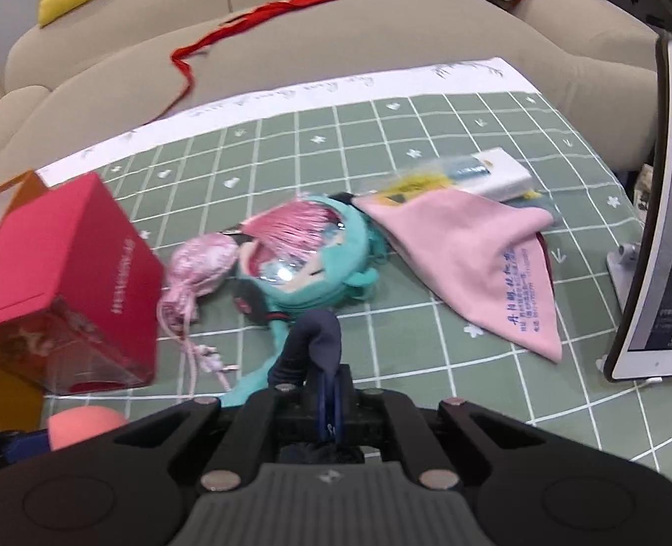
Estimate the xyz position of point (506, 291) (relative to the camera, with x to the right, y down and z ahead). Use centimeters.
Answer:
(11.7, 1.2, 23.7)

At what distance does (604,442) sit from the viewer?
6.89 inches

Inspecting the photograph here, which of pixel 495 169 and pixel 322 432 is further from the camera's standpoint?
pixel 495 169

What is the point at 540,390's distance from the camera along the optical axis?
0.672 feet

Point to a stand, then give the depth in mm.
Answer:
(623, 273), 233 mm

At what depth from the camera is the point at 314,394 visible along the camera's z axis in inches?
4.42

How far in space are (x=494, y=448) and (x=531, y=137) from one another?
1.253 ft

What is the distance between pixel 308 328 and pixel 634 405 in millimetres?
230

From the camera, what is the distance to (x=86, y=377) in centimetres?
22.6

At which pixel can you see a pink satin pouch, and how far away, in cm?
(202, 260), 25.9 cm

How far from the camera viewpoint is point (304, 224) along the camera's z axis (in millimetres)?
269

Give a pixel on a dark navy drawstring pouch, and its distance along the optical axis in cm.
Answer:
(309, 348), 14.7 cm

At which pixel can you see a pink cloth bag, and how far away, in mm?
(476, 259), 240 mm

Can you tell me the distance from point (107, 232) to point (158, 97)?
473 millimetres

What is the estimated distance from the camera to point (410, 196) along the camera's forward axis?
10.18 inches

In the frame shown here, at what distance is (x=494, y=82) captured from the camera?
427mm

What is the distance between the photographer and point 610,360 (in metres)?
0.18

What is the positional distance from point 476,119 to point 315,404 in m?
0.38

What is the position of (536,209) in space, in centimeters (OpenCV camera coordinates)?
(14.5, -4.7, 24.1)

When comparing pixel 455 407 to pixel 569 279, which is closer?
pixel 455 407

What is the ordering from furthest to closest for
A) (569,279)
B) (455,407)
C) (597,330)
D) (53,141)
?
1. (53,141)
2. (569,279)
3. (597,330)
4. (455,407)
